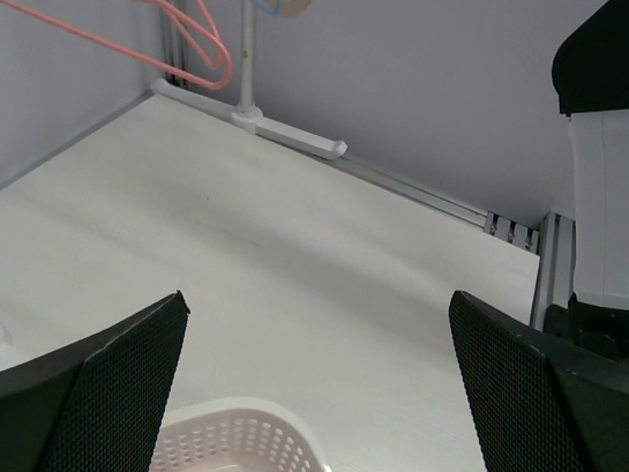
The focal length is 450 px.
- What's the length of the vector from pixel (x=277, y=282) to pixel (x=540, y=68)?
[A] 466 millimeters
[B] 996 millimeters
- [A]
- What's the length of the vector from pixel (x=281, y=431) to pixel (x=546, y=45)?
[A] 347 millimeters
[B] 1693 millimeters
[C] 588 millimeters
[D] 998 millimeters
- [C]
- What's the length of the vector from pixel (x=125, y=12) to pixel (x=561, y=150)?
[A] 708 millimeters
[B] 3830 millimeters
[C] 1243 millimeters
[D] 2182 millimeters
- [A]
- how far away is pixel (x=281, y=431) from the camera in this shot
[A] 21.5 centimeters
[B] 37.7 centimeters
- [B]
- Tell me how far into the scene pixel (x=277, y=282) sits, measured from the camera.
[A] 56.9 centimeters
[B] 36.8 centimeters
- [A]
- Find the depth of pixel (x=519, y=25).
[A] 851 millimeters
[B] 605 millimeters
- [B]
